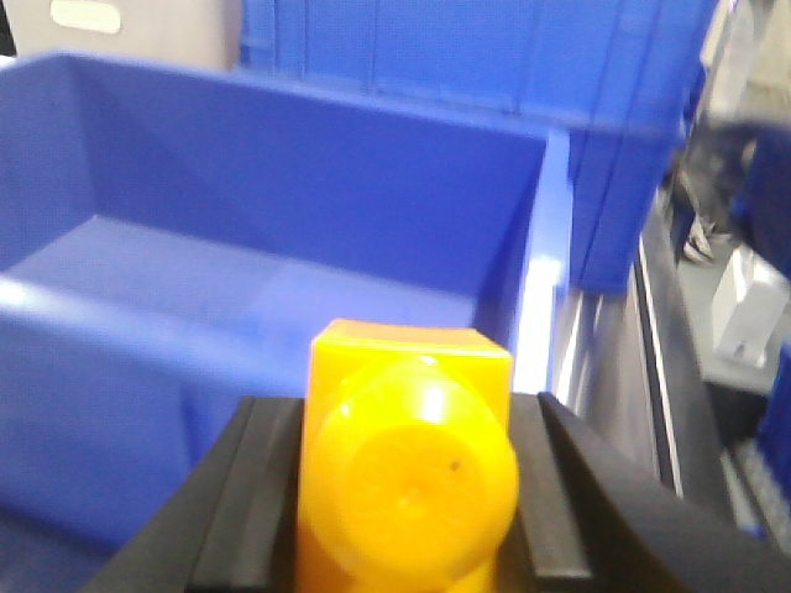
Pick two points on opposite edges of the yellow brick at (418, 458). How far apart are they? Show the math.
Actual span ≈ 3.0 cm
Endpoints: (300, 455), (516, 462)
Span in the image = √((516 − 300)² + (462 − 455)²) = 216 px
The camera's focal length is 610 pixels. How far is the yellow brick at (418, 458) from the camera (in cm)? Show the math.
Depth = focal length × actual span ÷ span in the image = 610 × 3.0 ÷ 216 = 8.5 cm
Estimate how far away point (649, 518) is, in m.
0.08
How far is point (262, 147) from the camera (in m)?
0.56
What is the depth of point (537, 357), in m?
0.24
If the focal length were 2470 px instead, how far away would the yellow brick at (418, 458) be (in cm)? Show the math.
Depth = focal length × actual span ÷ span in the image = 2470 × 3.0 ÷ 216 = 34.3 cm
